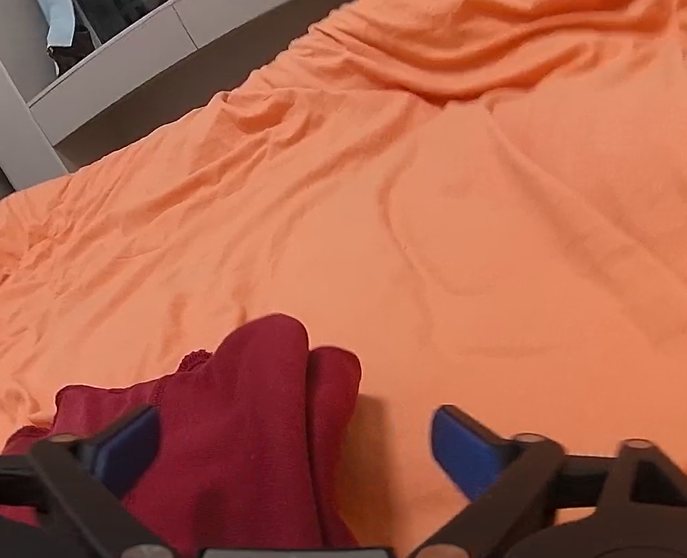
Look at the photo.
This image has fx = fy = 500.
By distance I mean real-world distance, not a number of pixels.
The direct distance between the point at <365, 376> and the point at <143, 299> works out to 30.7 cm.
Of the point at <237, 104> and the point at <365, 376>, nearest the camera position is the point at <365, 376>.
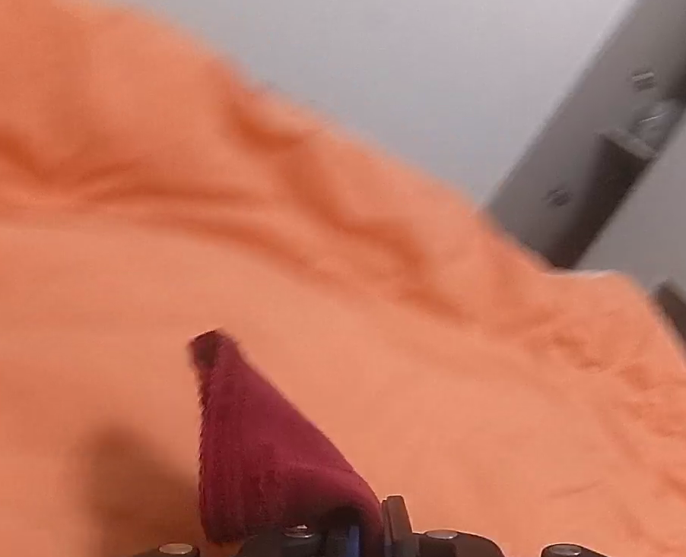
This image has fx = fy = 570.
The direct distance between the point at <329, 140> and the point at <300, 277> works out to 14.4 cm.
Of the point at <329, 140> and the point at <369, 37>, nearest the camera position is the point at <329, 140>.
